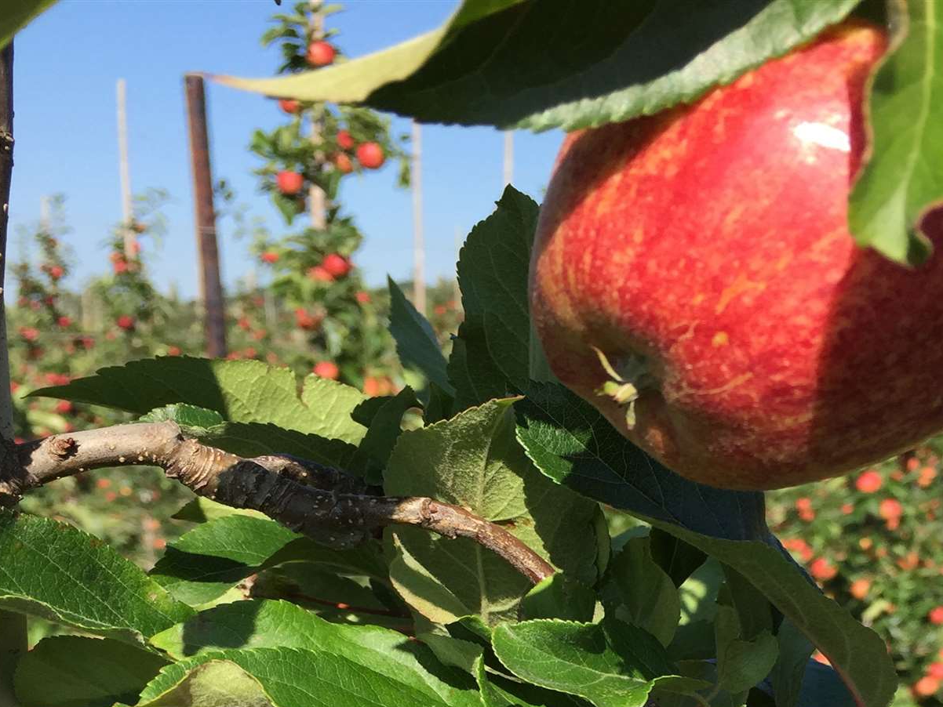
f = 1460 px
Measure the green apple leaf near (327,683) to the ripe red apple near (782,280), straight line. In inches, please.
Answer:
Around 4.6in
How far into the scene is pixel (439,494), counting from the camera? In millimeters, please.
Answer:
Around 315mm
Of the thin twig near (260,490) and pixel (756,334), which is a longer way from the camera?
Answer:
The thin twig near (260,490)
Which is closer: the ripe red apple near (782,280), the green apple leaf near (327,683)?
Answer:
The ripe red apple
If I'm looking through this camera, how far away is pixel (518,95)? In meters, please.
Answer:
Around 0.218m
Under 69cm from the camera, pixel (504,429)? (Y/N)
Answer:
Y
